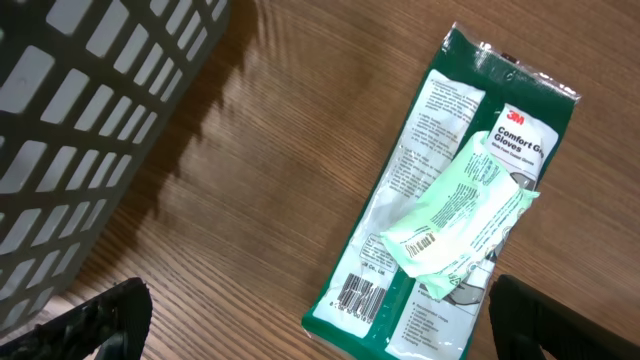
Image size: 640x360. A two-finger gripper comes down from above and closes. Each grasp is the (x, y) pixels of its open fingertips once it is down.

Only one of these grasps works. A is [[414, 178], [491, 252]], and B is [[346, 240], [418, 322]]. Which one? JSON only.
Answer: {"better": "A", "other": "misses"}

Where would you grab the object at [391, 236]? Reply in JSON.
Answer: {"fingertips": [[405, 189], [474, 271]]}

